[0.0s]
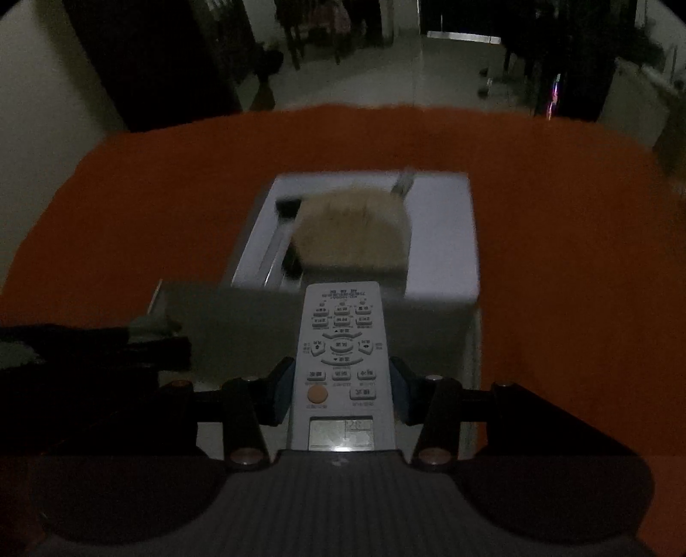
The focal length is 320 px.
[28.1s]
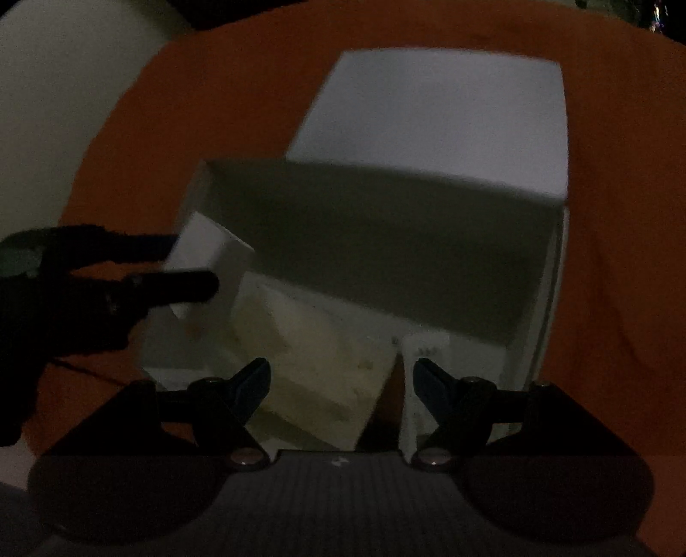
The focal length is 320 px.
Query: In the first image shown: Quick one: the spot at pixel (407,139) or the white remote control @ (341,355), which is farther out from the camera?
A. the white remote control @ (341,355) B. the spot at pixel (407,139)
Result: B. the spot at pixel (407,139)
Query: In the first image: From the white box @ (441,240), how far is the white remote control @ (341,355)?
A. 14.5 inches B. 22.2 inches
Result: A. 14.5 inches
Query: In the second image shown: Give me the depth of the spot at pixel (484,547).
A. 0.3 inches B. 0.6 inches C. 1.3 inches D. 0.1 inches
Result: C. 1.3 inches
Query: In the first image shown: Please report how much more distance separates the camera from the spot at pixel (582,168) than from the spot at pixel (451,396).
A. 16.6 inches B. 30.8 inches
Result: A. 16.6 inches
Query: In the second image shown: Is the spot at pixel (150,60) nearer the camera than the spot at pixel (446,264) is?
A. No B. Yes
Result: A. No
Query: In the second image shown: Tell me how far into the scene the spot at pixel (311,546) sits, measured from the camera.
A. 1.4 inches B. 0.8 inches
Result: A. 1.4 inches
